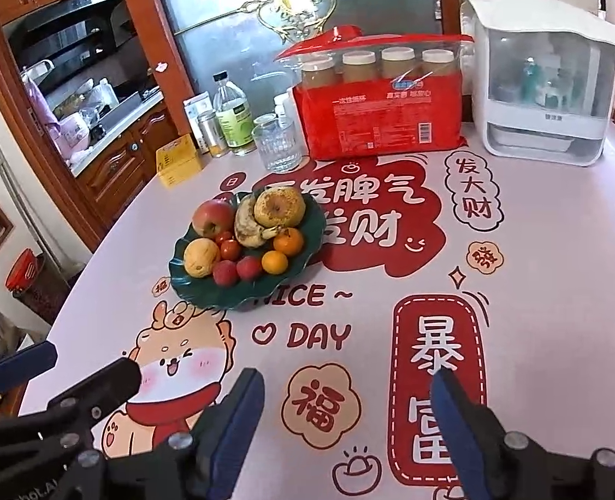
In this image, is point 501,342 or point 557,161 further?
point 557,161

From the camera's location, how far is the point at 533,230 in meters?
0.386

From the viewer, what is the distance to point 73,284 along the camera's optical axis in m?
1.384

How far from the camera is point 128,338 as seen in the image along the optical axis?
1.418 feet

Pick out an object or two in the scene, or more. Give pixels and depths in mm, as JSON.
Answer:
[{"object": "tablecloth", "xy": [592, 294], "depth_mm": 294}]

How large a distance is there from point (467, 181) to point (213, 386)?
1.562 feet

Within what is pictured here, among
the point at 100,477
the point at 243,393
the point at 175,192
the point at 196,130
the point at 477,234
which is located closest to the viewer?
the point at 100,477

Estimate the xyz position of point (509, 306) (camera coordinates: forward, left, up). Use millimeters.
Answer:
(320, -225, -60)

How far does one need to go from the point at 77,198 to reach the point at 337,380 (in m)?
1.380

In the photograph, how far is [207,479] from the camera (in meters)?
0.068

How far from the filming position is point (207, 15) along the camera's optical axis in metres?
0.621

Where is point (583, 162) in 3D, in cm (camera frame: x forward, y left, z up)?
(45.0, -50.1, 18.5)

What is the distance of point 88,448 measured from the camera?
0.244ft

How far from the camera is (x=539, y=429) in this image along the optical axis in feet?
0.722

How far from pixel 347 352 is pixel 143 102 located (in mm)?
1944

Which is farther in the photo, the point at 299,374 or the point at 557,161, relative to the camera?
the point at 557,161

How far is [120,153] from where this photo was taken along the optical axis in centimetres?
147.4

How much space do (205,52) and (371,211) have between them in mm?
591
